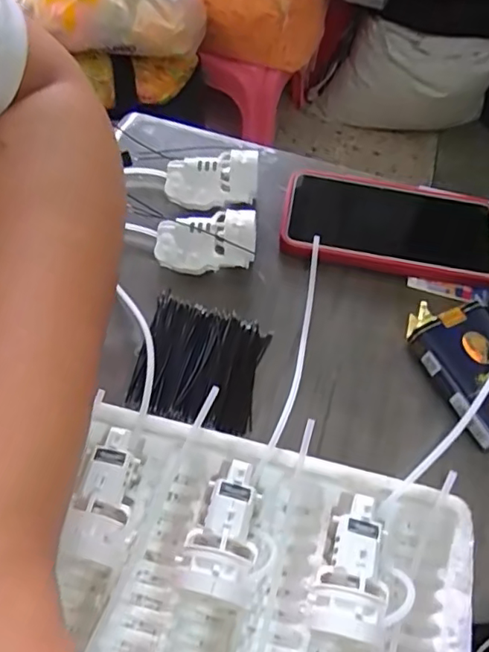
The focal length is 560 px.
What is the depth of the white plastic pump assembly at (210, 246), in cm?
38.9
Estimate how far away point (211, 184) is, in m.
0.400
